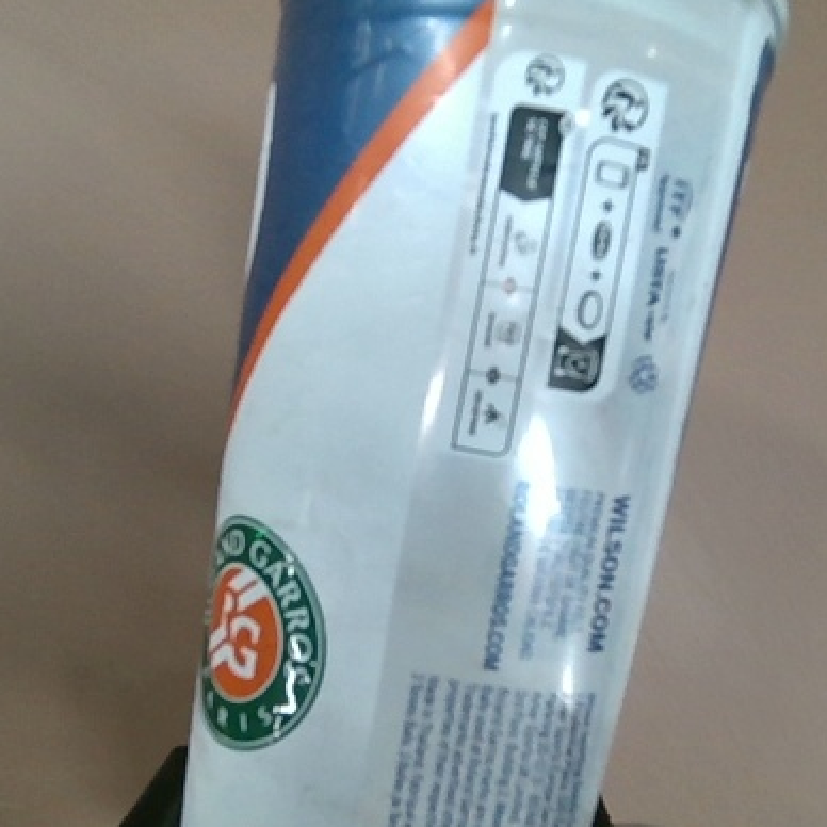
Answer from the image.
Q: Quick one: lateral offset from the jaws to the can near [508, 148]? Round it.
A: 2 cm to the right.
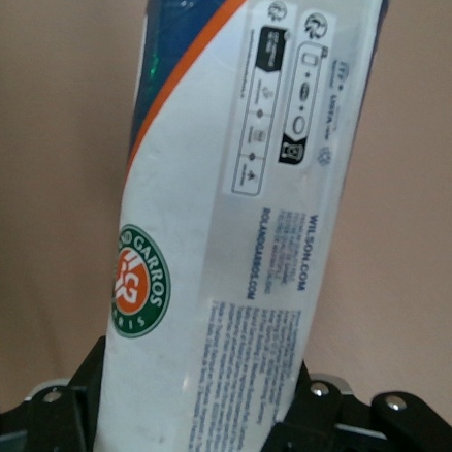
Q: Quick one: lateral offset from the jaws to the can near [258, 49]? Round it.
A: 2 cm to the right.
